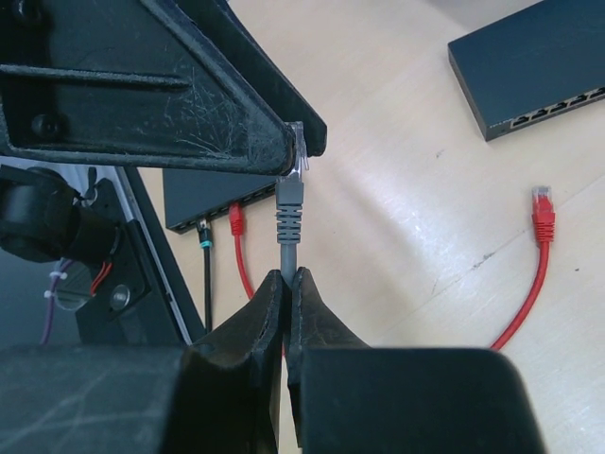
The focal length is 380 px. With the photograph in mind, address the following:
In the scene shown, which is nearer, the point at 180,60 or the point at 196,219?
the point at 180,60

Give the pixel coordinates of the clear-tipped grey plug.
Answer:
(290, 211)

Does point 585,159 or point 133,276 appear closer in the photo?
point 585,159

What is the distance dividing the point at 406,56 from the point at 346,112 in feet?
0.272

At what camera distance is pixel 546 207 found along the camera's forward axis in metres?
0.279

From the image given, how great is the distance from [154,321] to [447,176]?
33.0 cm

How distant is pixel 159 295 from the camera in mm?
407

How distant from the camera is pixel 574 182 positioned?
0.942ft

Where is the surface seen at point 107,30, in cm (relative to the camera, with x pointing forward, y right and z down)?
(10.1, -5.4, -5.4)

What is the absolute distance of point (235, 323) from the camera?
9.1cm

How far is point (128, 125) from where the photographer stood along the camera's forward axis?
109 millimetres

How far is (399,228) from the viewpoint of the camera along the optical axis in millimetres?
335

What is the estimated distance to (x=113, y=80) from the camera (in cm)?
10.5

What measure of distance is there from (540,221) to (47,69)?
1.010 feet

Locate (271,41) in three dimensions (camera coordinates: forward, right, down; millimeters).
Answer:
(474, -42, -241)

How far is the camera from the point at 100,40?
0.102 m

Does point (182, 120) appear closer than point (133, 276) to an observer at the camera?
Yes

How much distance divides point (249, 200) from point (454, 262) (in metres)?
0.211
